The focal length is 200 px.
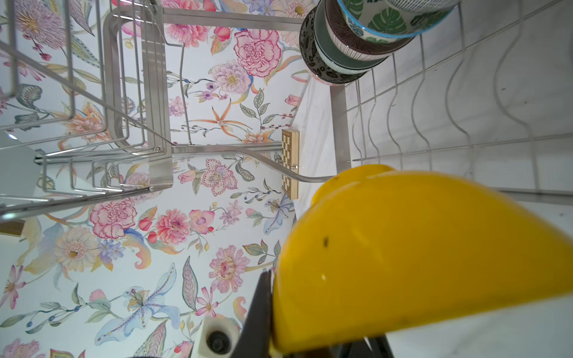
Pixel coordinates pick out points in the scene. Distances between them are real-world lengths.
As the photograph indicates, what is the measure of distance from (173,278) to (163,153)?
606mm

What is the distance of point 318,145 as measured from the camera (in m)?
0.570

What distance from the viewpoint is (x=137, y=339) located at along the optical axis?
62.5 centimetres

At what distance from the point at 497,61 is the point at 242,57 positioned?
52.5cm

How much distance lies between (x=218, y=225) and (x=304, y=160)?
1.398 ft

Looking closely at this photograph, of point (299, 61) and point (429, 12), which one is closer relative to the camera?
point (429, 12)

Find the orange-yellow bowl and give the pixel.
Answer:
(418, 248)

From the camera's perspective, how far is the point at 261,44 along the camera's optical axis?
540 mm

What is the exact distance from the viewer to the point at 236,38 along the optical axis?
1.689 ft

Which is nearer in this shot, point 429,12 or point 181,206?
point 429,12

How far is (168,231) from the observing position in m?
0.757

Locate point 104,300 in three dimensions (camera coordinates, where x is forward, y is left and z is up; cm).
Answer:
(64.4, 56.2, -39.4)

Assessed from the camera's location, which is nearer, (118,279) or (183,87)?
(183,87)

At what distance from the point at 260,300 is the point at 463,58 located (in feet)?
0.969

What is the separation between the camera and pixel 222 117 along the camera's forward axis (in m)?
0.754

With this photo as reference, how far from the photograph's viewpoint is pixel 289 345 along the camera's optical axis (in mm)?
59

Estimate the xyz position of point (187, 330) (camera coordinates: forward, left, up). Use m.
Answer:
(0.659, 0.301, -0.495)

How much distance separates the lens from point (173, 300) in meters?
0.681
